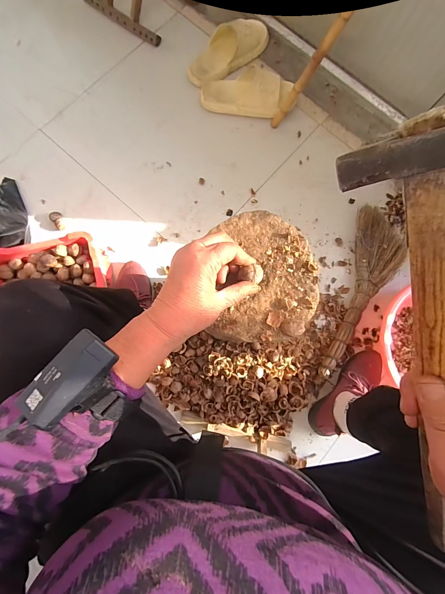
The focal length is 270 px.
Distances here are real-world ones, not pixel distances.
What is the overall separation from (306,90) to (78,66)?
28.17 inches

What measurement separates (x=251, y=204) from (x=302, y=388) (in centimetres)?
52.8

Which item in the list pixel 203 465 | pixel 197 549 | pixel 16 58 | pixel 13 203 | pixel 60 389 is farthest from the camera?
pixel 16 58

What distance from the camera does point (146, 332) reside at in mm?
255

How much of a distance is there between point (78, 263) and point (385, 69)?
3.288ft

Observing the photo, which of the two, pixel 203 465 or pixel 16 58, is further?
pixel 16 58

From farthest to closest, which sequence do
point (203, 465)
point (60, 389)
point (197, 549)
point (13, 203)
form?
point (13, 203), point (203, 465), point (60, 389), point (197, 549)

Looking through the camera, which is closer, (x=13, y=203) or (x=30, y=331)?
(x=30, y=331)

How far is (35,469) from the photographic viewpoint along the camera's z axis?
0.690ft

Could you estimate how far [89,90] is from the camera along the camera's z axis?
0.837 metres

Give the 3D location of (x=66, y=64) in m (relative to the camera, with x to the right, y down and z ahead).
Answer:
(-0.477, -0.713, 0.842)

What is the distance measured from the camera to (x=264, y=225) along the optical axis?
33.3cm

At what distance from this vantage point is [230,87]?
81.5 centimetres

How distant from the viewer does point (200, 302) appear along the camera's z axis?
0.850 ft

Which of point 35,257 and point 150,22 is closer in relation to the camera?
point 35,257

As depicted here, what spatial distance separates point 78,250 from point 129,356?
1.696 ft

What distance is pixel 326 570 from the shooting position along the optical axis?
0.576ft

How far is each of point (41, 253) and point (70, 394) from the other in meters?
0.603

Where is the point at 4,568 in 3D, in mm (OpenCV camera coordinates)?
(-142, 177, 179)

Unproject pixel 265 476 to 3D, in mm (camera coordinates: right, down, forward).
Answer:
(45, 189, 290)

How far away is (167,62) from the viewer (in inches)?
33.82

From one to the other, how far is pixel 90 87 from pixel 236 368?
93.9 centimetres

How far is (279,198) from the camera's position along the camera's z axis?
81.7 cm
